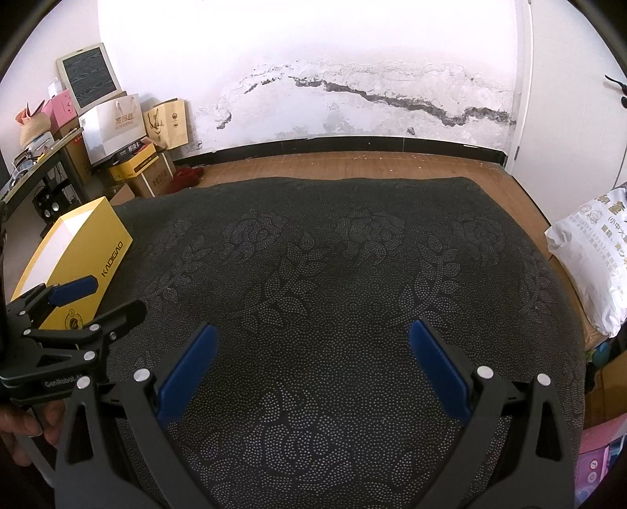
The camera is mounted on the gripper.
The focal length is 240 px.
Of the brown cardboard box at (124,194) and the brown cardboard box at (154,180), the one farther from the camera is the brown cardboard box at (154,180).
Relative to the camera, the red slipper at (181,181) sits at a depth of 136.0 cm.
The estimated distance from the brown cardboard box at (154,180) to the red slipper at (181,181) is 19.3 cm.
